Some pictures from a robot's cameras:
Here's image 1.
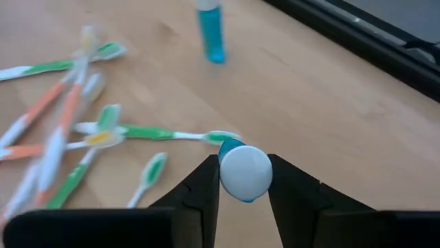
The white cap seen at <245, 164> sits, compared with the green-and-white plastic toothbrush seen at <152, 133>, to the right in the photo.
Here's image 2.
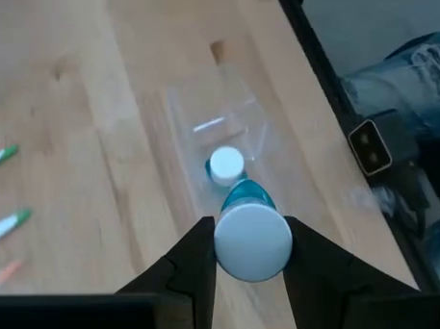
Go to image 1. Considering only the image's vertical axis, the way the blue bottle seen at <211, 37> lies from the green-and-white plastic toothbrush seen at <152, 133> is up.
